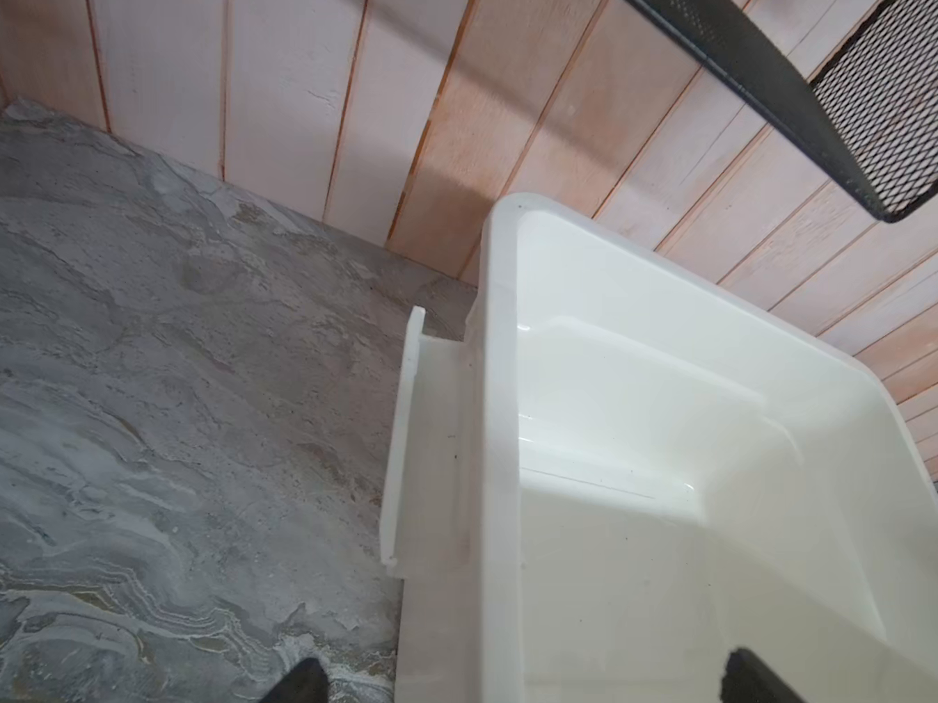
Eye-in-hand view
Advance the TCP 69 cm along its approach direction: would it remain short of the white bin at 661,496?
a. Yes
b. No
b
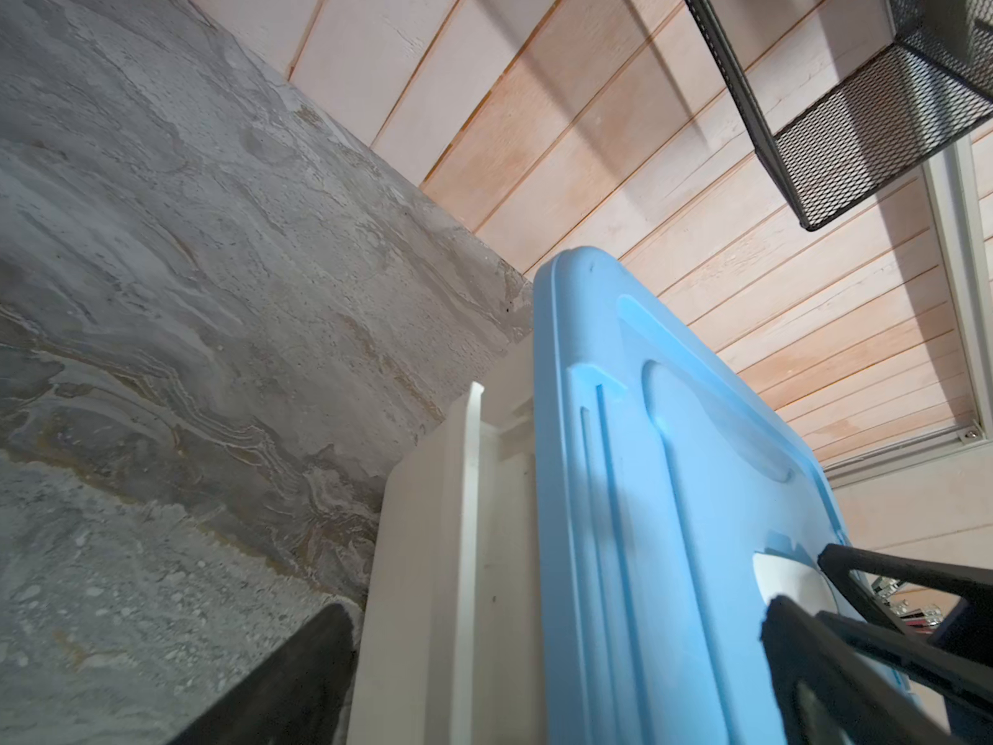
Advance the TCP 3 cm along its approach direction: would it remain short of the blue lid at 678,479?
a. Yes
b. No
a
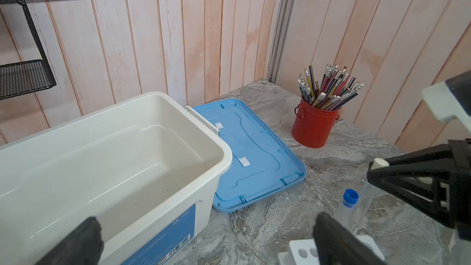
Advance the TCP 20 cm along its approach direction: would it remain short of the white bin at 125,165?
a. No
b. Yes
b
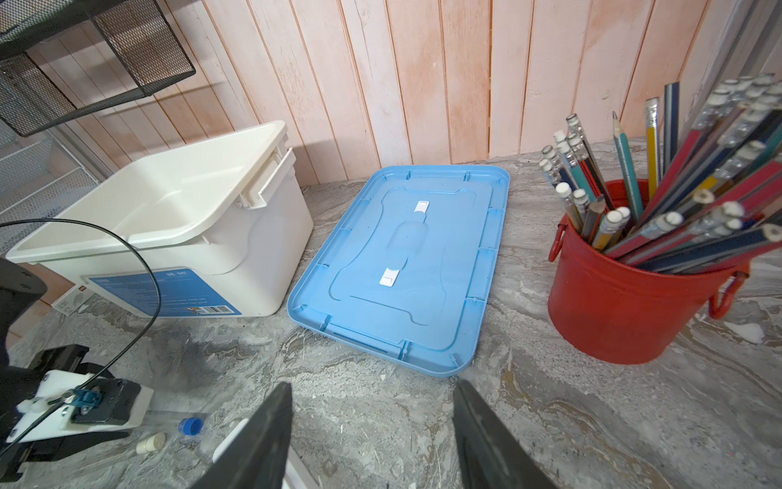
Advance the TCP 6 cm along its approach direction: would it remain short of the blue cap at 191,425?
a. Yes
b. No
a
